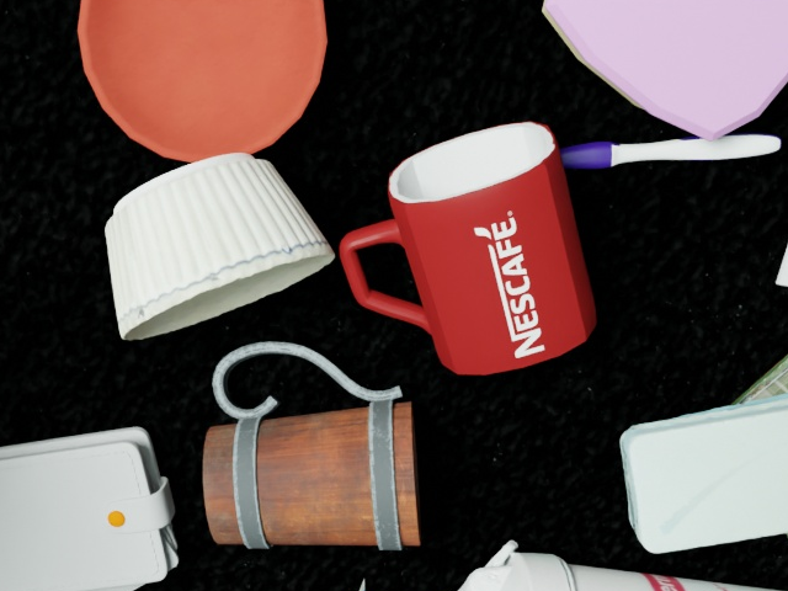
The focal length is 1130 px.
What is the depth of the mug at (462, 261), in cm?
57.1
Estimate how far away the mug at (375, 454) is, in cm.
62.1
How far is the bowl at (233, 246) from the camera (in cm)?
56.9
